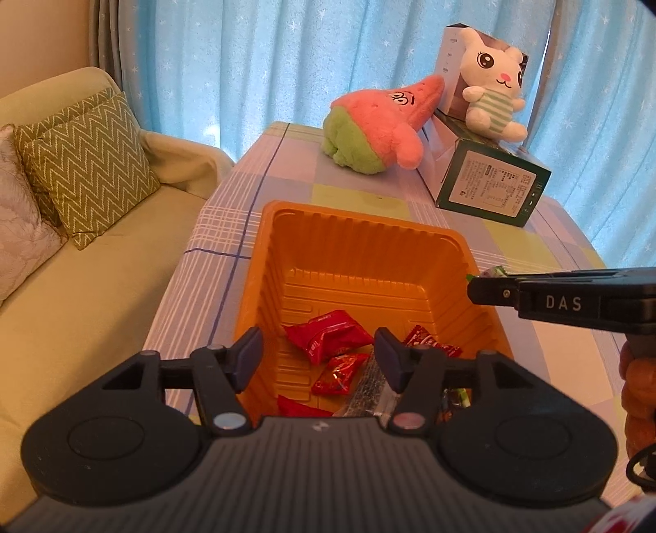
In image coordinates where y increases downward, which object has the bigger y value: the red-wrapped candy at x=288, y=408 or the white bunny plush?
the red-wrapped candy

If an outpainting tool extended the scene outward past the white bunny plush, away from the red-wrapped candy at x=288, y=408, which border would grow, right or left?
right

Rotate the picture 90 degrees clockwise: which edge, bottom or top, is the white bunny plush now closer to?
bottom

